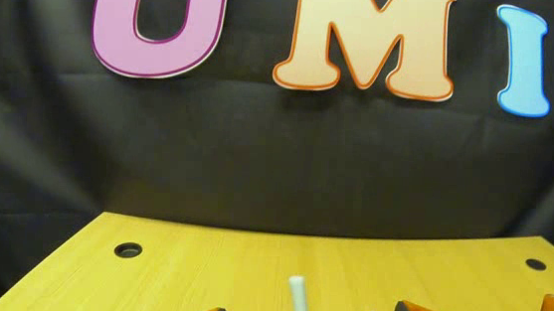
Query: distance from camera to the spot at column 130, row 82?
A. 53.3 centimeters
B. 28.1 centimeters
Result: A
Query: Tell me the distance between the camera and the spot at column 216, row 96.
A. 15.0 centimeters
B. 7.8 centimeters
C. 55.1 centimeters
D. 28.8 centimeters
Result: C
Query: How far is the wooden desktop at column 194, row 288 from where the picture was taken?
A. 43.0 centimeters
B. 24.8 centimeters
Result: A
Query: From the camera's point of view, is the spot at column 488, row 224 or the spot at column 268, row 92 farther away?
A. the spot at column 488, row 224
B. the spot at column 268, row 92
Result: A
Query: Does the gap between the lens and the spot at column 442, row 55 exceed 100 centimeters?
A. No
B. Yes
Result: A
